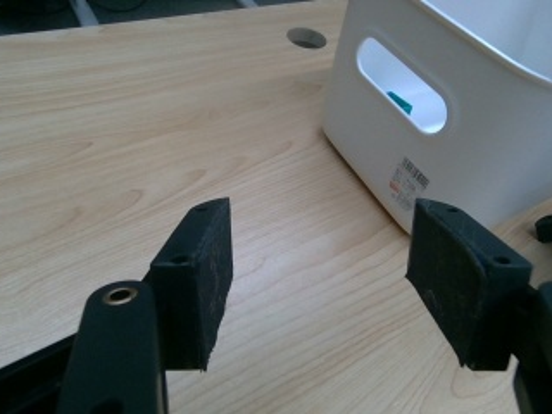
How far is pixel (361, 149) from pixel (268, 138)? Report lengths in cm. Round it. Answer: Best guess: 9 centimeters.
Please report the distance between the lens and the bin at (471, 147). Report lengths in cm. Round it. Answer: Somewhere near 20 centimeters.
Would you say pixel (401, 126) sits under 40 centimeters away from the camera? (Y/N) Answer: Y
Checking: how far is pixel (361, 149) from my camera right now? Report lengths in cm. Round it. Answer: I'd estimate 29 centimeters.
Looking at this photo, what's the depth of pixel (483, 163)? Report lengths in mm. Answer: Somewhere near 204 millimeters.
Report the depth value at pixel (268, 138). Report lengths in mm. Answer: Estimated at 334 millimeters.
